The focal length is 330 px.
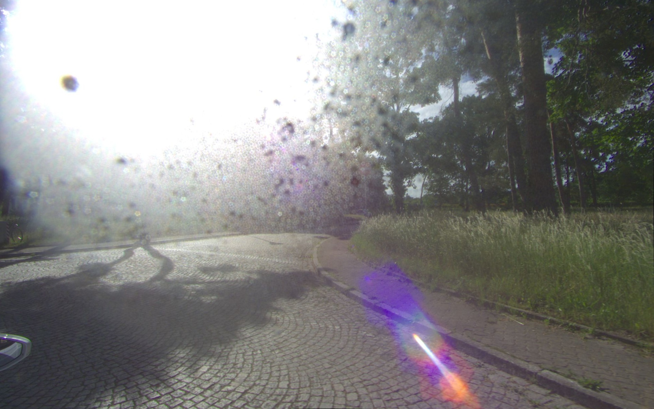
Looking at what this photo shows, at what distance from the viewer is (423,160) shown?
18.6m

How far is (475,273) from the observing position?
19.4 ft

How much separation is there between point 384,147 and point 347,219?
62.9 feet

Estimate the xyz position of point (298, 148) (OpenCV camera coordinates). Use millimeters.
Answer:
(-4516, -9370, 52376)

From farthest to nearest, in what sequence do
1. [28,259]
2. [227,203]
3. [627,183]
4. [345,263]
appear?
[227,203]
[627,183]
[28,259]
[345,263]

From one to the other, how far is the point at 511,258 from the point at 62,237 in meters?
17.9

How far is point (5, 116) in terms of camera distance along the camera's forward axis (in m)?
16.5

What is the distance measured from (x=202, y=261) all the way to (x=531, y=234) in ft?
28.0

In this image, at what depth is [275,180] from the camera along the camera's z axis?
4741cm

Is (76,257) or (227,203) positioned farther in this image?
(227,203)

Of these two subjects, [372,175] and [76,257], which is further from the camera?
[372,175]

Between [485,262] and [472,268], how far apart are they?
0.23 m

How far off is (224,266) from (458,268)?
19.8ft

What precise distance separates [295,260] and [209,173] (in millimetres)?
32933

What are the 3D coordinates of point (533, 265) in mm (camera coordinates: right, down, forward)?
(3226, 819, 5238)

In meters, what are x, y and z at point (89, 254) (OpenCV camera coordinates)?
(-8.01, 1.43, 11.25)

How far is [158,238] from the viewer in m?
16.7

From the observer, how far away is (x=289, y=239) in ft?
56.4

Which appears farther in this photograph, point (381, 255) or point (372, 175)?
point (372, 175)

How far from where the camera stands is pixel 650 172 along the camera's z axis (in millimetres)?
14567

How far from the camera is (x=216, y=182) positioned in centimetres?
3963

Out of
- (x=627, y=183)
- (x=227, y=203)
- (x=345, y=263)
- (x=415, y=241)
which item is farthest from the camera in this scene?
(x=227, y=203)

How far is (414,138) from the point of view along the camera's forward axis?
16826mm
